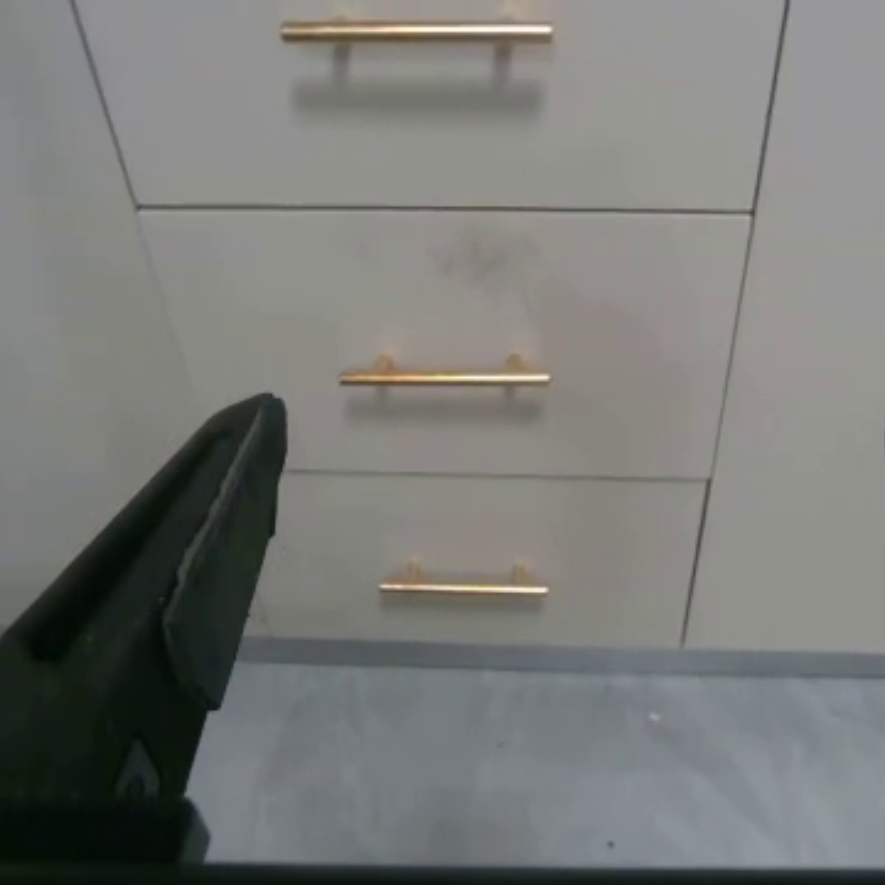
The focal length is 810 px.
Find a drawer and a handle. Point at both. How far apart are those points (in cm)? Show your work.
Drawer: pixel (613, 119), depth ≈ 48.6 cm
Handle: pixel (382, 377), depth ≈ 58.2 cm
Gap in the image plane ≈ 21.7 cm
Depth gap = 58.2 - 48.6 = 9.6 cm
Straight-line distance = sqrt(gap in the image plane^2 + depth gap^2) = sqrt(21.7^2 + 9.6^2) = 23.7 cm
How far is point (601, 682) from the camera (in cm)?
89.5
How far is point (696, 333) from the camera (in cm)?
57.0
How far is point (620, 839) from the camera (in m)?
0.77
